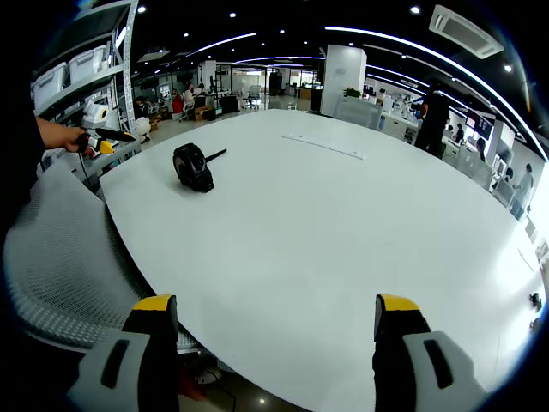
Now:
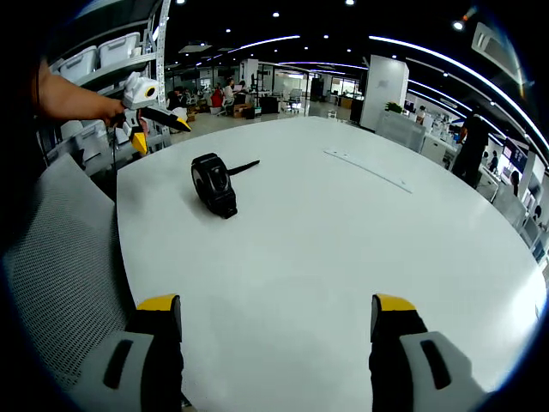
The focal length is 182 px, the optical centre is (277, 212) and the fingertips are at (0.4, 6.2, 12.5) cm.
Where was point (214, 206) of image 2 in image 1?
[194, 183]
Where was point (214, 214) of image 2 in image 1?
[195, 190]
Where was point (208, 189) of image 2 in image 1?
[189, 169]
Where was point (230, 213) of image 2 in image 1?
[208, 188]
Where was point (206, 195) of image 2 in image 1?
[187, 174]
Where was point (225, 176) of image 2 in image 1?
[202, 159]
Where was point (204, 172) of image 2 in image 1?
[186, 157]
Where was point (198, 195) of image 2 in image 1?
[179, 179]
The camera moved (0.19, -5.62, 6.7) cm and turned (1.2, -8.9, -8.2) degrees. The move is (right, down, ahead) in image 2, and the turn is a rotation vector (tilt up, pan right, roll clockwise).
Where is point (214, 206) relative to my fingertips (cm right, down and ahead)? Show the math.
In image 1: (194, 183)
Lens distortion: too large to triangulate
Depth ≈ 26.9 cm
Right of the camera ≈ -9.9 cm
Down from the camera ≈ -0.9 cm
Offset = (right, down, depth) - fingertips = (-9.9, -0.9, 26.9) - (0.4, 6.2, 12.5) = (-10.3, -7.1, 14.4) cm
Between the fingers? no
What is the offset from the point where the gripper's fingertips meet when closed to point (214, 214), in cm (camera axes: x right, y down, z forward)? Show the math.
In image 1: (195, 190)
Lens distortion: too large to triangulate
Depth ≈ 28.7 cm
Right of the camera ≈ -10.4 cm
Down from the camera ≈ 0.3 cm
Offset = (right, down, depth) - fingertips = (-10.4, 0.3, 28.7) - (0.4, 6.2, 12.5) = (-10.8, -5.9, 16.2) cm
Between the fingers? no
